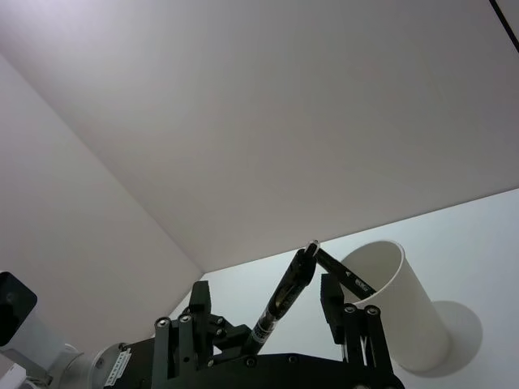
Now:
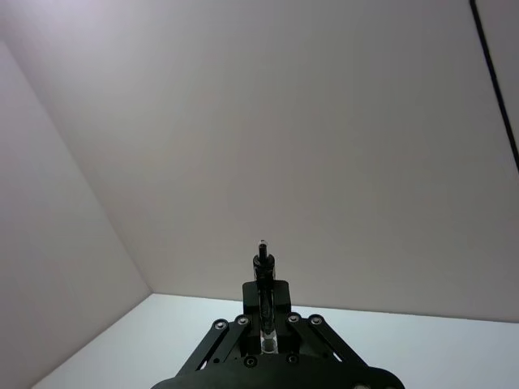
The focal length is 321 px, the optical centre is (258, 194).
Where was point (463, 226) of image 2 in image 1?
[475, 103]
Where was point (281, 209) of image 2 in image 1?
[307, 144]
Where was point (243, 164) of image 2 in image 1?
[263, 112]
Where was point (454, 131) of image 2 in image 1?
[447, 15]
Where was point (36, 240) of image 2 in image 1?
[93, 236]
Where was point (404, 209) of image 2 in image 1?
[418, 105]
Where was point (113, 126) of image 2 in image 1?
[136, 116]
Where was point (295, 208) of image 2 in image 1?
[319, 138]
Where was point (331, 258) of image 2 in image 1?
[362, 175]
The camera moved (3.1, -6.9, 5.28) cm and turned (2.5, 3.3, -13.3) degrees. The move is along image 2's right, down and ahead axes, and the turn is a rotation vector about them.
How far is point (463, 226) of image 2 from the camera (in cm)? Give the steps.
In image 1: (475, 103)
Lens distortion: small
Without the rotation = (475, 103) rotated by (-2.5, -3.3, 13.3) degrees = (460, 169)
Parallax in y = 169 - 226 = -57 px
Pixels from centre = 169 - 194 = -25 px
Depth = (focal length * move down - pixels from centre * move ahead) / parallax = (321 * (-6.9) - (-25) * 5.28) / (-57) = (-2214.9 - (-132)) / (-57) = -2082.9 / (-57) = 36.5 cm
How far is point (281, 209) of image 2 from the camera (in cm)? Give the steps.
In image 1: (307, 144)
Lens distortion: small
Without the rotation = (307, 144) rotated by (-2.5, -3.3, 13.3) degrees = (297, 169)
Parallax in y = 169 - 209 = -40 px
Pixels from centre = 169 - 194 = -25 px
Depth = (focal length * move down - pixels from centre * move ahead) / parallax = (321 * (-6.9) - (-25) * 5.28) / (-40) = (-2214.9 - (-132)) / (-40) = -2082.9 / (-40) = 52.1 cm
